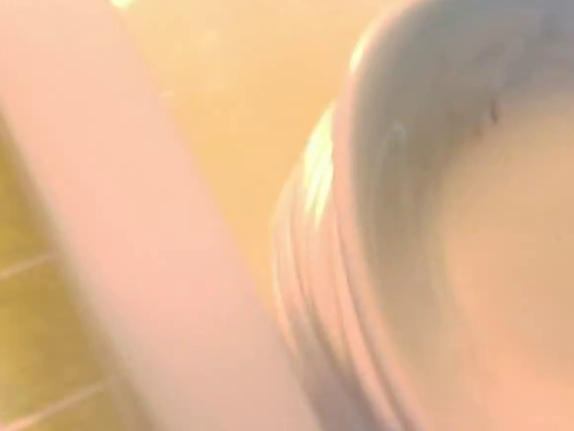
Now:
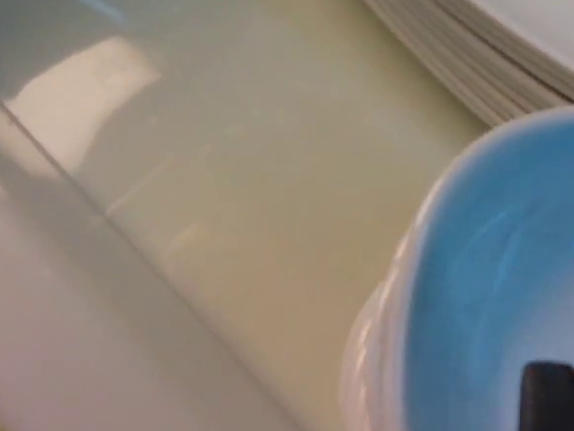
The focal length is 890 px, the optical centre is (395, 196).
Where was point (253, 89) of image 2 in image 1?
out of view
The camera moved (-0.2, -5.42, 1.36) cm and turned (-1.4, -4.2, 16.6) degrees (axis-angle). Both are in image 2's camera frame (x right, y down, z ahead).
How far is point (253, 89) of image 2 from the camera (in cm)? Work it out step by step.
Same point in image 1: out of view, so can't triangulate
Depth ≈ 35.1 cm
